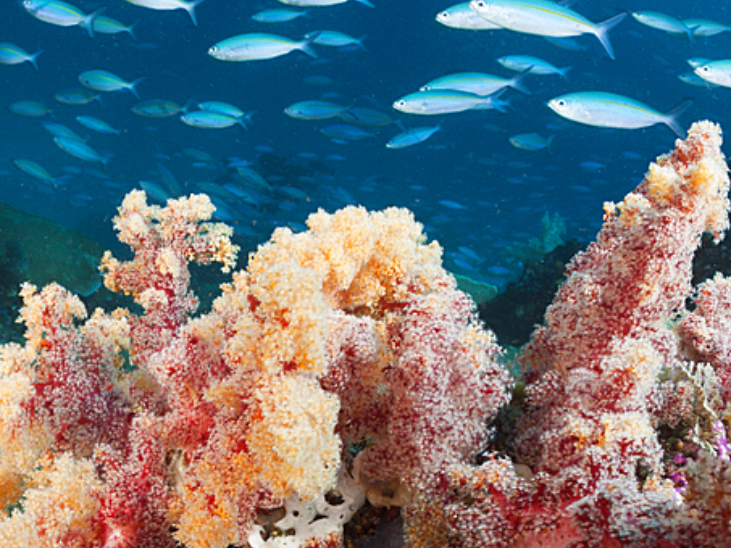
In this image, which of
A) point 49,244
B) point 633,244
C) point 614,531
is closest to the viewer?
point 614,531

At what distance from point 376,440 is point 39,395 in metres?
0.93

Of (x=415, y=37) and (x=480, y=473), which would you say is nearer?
(x=480, y=473)

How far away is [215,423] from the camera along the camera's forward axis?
1797 millimetres

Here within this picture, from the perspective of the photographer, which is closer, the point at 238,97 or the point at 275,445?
the point at 275,445

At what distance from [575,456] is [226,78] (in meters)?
50.9

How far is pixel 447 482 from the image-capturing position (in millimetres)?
1761

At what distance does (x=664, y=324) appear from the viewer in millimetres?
1895

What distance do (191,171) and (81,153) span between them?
79.4ft

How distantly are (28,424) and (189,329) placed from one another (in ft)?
1.66

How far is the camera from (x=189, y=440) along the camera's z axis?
6.13ft

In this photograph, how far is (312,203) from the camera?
16.9 metres

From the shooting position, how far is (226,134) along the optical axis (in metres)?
49.0

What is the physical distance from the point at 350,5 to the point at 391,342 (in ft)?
147

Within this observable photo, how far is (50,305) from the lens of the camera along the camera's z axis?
6.81ft

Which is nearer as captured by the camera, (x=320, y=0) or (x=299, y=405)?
(x=299, y=405)

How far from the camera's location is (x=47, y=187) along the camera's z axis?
139ft

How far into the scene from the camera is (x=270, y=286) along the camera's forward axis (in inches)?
64.3

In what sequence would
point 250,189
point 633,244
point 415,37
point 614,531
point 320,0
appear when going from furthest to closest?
point 415,37 > point 250,189 > point 320,0 > point 633,244 > point 614,531

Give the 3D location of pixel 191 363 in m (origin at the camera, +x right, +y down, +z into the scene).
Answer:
(-0.44, 0.22, 1.88)

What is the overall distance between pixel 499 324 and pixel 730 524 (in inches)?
273

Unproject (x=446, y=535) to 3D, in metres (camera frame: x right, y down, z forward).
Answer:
(0.19, 0.62, 1.78)

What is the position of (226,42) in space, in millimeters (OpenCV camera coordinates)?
(-1665, -2788, 8753)
